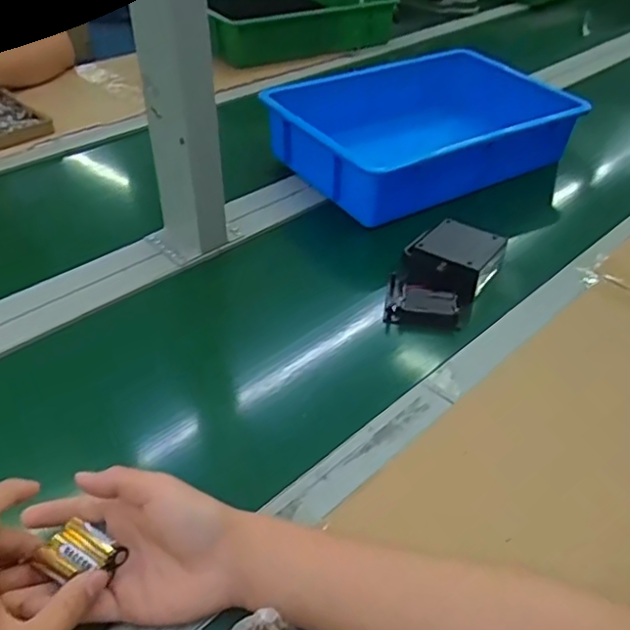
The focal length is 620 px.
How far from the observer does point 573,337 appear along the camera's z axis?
847mm

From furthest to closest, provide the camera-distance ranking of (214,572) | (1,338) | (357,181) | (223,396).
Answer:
(223,396), (357,181), (1,338), (214,572)

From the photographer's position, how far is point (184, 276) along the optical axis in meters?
0.941

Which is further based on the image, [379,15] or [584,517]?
[379,15]

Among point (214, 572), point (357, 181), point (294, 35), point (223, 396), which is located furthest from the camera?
point (294, 35)

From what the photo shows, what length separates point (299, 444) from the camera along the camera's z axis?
3.260 ft

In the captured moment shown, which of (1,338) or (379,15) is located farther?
(379,15)

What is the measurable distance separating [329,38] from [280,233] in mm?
688

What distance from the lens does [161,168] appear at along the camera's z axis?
0.717 m

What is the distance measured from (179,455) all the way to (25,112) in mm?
611

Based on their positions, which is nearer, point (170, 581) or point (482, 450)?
point (170, 581)

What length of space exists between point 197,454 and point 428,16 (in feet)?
3.863

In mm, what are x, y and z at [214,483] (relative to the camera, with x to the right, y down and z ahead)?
(-166, 279, 1031)

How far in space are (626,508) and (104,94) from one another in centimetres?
113.0

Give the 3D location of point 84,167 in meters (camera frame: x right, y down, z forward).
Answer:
(-0.483, -0.309, 1.307)

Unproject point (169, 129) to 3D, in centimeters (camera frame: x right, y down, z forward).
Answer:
(-15.4, -19.6, 65.9)

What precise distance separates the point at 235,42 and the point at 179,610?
110.6 centimetres

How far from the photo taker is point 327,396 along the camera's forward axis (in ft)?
3.145

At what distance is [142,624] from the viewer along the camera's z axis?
15.60 inches

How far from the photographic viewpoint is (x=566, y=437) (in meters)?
1.000

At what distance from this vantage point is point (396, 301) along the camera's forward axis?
665 mm

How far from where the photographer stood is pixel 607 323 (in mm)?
769

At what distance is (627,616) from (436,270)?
1.324ft
